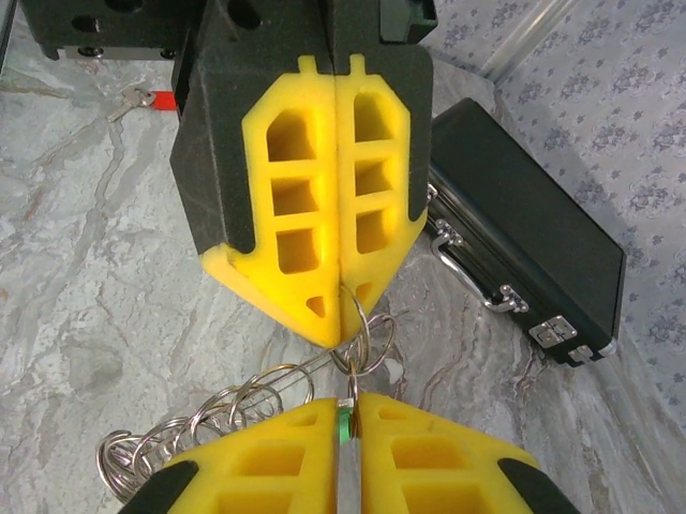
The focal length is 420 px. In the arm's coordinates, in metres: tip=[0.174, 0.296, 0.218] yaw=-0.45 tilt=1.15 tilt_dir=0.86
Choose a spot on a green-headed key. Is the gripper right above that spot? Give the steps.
Green-headed key: at (344, 421)
Where the gripper would land: (177, 507)
Error right in the image ≈ -0.005 m, after correcting for the viewing angle (in raw pixels, the point is right of the landing spot)
Error up in the image ≈ -0.004 m
Image right, in the arm's axes = (cos(yaw), sin(yaw)) = (cos(-0.45), sin(-0.45)) = (0.900, -0.435)
Image up, in the arm's axes = (-sin(yaw), cos(yaw)) = (0.435, 0.900)
Move = error right * image right + error up * image up = -0.005 * (0.900, -0.435) + (-0.004) * (0.435, 0.900) = (-0.006, -0.001) m
Goal = tip + move = (0.174, 0.296) + (-0.006, -0.001) = (0.168, 0.295) m
Distance to move = sqrt((-0.006)^2 + (-0.001)^2) = 0.006 m
Lined up (within 0.02 m)? 0.006 < 0.02, so yes
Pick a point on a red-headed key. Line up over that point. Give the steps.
Red-headed key: at (150, 102)
Where the gripper would land: (177, 507)
Error right in the image ≈ -0.092 m
Error up in the image ≈ 0.304 m
Image right, in the arm's axes = (cos(yaw), sin(yaw)) = (cos(-0.45), sin(-0.45)) = (0.900, -0.435)
Image up, in the arm's axes = (-sin(yaw), cos(yaw)) = (0.435, 0.900)
Move = error right * image right + error up * image up = -0.092 * (0.900, -0.435) + 0.304 * (0.435, 0.900) = (0.049, 0.314) m
Goal = tip + move = (0.174, 0.296) + (0.049, 0.314) = (0.223, 0.610) m
Distance to move = sqrt(0.049^2 + 0.314^2) = 0.318 m
Lined up to begin with (within 0.02 m)? 0.318 >= 0.02, so no
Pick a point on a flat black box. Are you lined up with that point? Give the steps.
Flat black box: at (525, 241)
Where the gripper would land: (177, 507)
Error right in the image ≈ 0.276 m
Error up in the image ≈ 0.236 m
Image right, in the arm's axes = (cos(yaw), sin(yaw)) = (cos(-0.45), sin(-0.45)) = (0.900, -0.435)
Image up, in the arm's axes = (-sin(yaw), cos(yaw)) = (0.435, 0.900)
Move = error right * image right + error up * image up = 0.276 * (0.900, -0.435) + 0.236 * (0.435, 0.900) = (0.351, 0.092) m
Goal = tip + move = (0.174, 0.296) + (0.351, 0.092) = (0.525, 0.388) m
Distance to move = sqrt(0.351^2 + 0.092^2) = 0.363 m
Lined up (within 0.02 m)? 0.363 >= 0.02, so no
